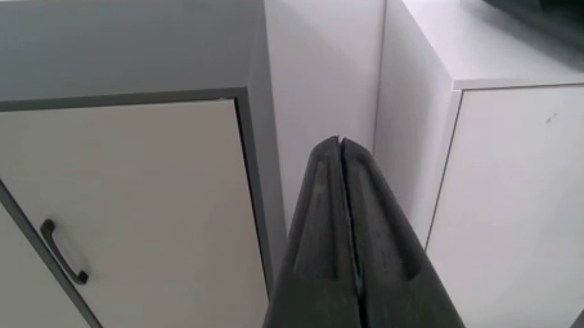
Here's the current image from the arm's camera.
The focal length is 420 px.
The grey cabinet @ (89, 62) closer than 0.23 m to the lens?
No.

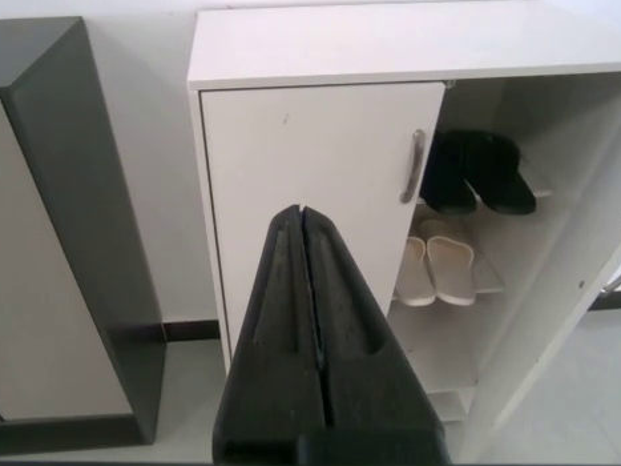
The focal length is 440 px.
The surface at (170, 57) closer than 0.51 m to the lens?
No.

